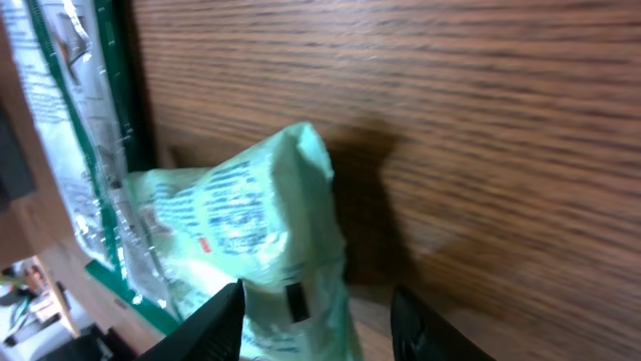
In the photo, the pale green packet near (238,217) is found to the left of the gripper.
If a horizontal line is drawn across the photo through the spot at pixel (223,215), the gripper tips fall below it.
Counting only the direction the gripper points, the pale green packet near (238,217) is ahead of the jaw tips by 0.6 centimeters.
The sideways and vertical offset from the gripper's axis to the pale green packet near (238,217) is 2.2 centimeters to the left and 2.4 centimeters up.
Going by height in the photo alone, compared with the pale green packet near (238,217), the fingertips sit lower.
